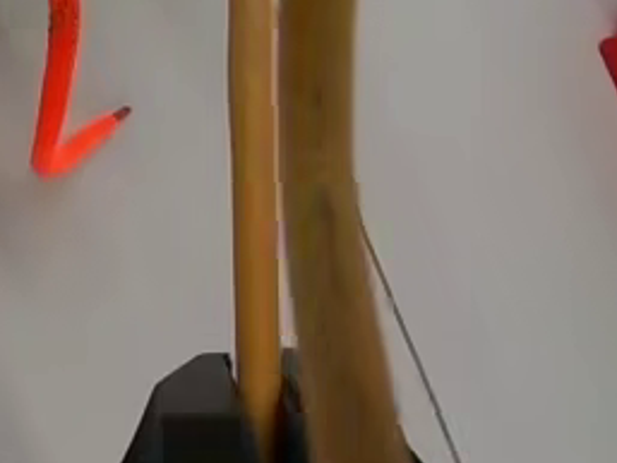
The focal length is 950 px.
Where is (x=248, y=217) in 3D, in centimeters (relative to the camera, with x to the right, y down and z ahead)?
(-0.5, -0.1, 8.2)

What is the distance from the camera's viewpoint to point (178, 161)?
0.767 feet

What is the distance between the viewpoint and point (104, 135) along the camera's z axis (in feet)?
0.711

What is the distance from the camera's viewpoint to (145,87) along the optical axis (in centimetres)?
23.1

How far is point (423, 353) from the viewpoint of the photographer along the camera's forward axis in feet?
0.975

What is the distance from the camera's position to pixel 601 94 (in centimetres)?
43.5

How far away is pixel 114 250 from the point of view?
0.212m

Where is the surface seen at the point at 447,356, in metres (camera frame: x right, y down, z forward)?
(0.043, 0.040, 0.306)

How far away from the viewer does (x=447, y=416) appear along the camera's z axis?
11.76 inches

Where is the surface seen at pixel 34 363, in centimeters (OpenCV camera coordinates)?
(-5.6, 2.7, 19.0)

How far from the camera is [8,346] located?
0.185 meters

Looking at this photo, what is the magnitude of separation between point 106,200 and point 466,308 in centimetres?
14.7

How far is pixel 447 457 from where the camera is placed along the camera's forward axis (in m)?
0.294
